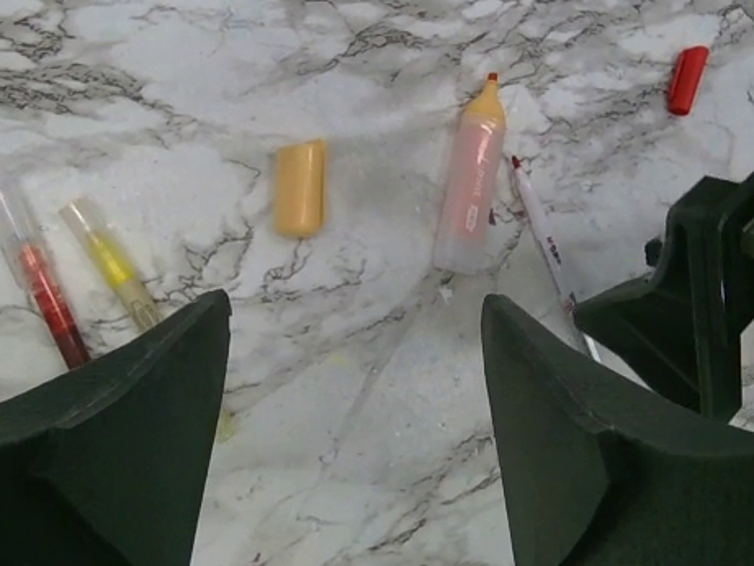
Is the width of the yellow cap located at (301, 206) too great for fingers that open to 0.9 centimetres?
Yes.

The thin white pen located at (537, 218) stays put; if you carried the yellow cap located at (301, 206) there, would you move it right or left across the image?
right

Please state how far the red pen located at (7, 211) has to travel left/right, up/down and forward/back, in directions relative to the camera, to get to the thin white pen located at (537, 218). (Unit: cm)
right 23.5; down 0.2; forward 7.2

